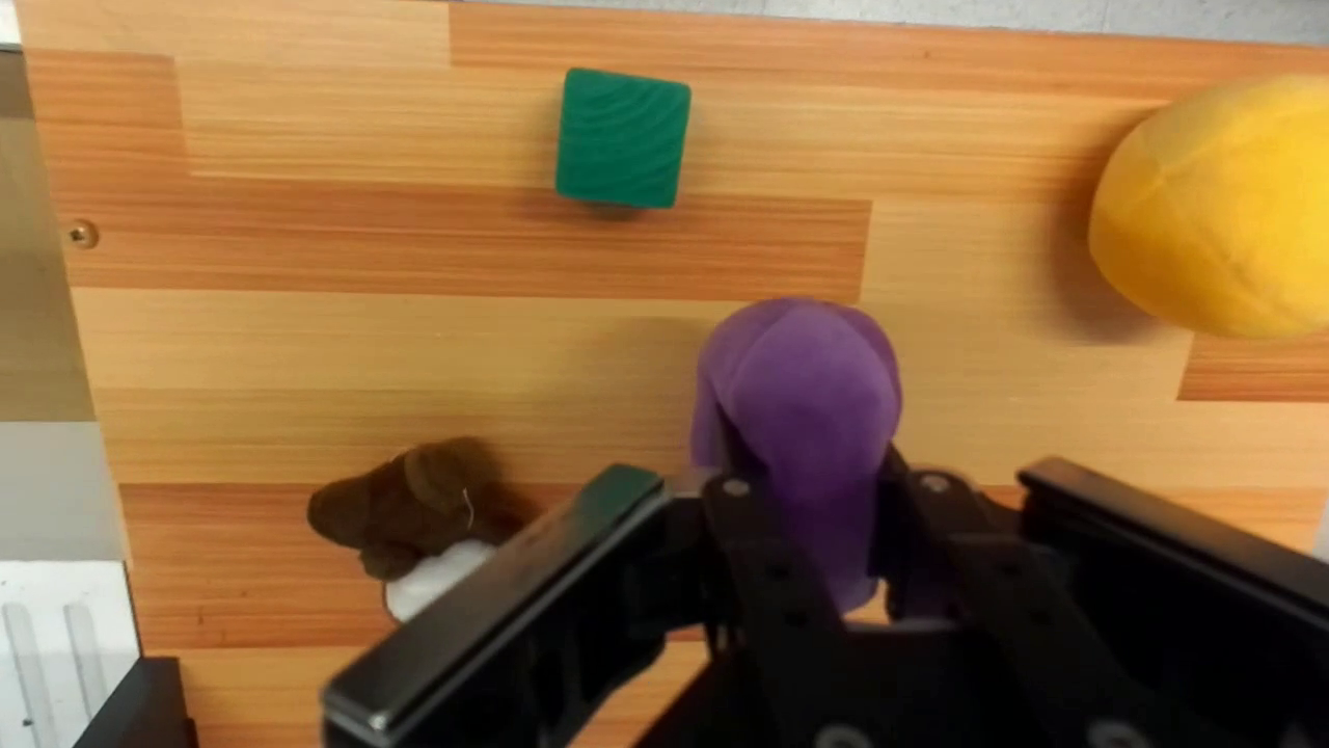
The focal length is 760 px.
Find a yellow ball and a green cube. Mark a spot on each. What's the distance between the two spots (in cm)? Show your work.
Yellow ball: pixel (1229, 207), depth ~ 18.3 cm
Green cube: pixel (623, 139), depth ~ 18.3 cm
Gap across the image ~ 14.6 cm
Depth gap = 18.3 - 18.3 = 0.0 cm
Distance = sqrt(gap across the image**2 + depth gap**2) = sqrt(14.6**2 + 0.0**2) = 14.6 cm
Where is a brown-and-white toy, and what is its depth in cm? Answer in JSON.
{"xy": [421, 510], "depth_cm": 22.1}
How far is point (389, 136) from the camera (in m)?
0.210
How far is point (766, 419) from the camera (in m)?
0.146
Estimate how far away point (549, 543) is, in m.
0.112
